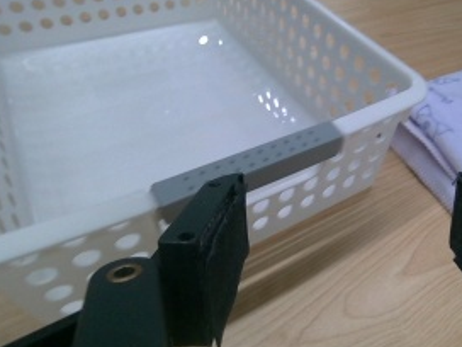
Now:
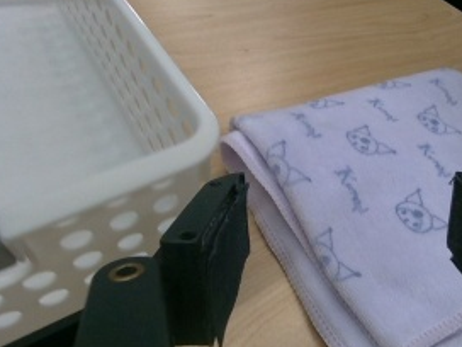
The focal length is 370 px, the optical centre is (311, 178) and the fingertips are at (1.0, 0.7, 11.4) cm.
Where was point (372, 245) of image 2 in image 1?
out of view
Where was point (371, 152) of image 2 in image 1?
out of view
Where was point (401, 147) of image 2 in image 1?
out of view
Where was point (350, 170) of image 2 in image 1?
out of view
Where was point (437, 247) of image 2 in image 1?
out of view
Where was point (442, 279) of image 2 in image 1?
out of view
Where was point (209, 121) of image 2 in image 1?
[417, 78]
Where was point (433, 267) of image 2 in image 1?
out of view
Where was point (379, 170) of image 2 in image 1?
out of view
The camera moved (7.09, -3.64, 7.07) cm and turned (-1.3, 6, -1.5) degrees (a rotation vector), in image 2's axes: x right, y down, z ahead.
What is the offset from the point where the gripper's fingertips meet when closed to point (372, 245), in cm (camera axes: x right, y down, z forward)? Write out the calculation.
Same point in image 1: out of view, so can't triangulate
Depth ≈ 17.8 cm
Right of the camera = (x − centre x) × depth / focal length = (372 − 311) × 17.8 / 370 = 2.9 cm
Down from the camera = (y − centre y) × depth / focal length = (245 − 178) × 17.8 / 370 = 3.2 cm
Offset = (right, down, depth) − fingertips = (2.9, 3.2, 17.8) − (1.0, 0.7, 11.4) = (1.9, 2.5, 6.4) cm
Is that point where the fingertips would close? no
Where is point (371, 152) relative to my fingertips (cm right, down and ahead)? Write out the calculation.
Same point in image 1: out of view, so can't triangulate
Depth ≈ 20.8 cm
Right of the camera = (x − centre x) × depth / focal length = (371 − 311) × 20.8 / 370 = 3.4 cm
Down from the camera = (y − centre y) × depth / focal length = (152 − 178) × 20.8 / 370 = -1.5 cm
Offset = (right, down, depth) − fingertips = (3.4, -1.5, 20.8) − (1.0, 0.7, 11.4) = (2.4, -2.2, 9.4) cm
Is that point where the fingertips would close? no
